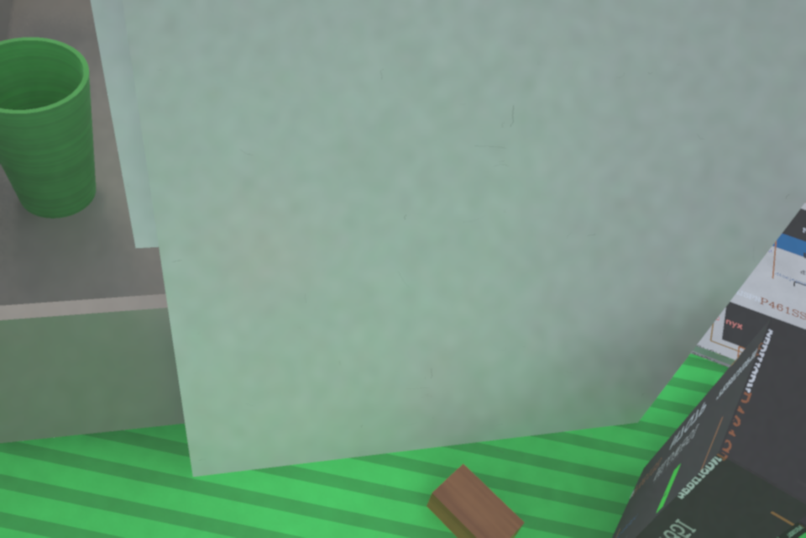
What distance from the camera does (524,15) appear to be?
0.25 meters

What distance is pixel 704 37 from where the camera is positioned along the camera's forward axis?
0.27 meters

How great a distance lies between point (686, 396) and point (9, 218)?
0.46 m

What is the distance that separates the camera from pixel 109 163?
0.57 m

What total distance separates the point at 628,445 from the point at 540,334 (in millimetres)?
148

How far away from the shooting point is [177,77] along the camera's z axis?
244 millimetres

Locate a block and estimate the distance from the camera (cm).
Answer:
[473,508], 44.9 cm

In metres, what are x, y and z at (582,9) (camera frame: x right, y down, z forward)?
(0.056, -0.081, 0.254)

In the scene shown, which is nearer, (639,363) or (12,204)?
(639,363)

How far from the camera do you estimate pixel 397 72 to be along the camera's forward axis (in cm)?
25.9

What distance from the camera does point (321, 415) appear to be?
431 mm

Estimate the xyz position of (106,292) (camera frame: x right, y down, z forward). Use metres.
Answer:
(-0.186, 0.015, 0.505)

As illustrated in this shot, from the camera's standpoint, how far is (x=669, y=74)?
11.16 inches

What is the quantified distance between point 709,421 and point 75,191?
404 mm

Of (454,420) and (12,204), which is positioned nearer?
(454,420)

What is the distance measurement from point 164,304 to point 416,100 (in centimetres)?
17.2

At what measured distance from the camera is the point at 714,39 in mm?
274
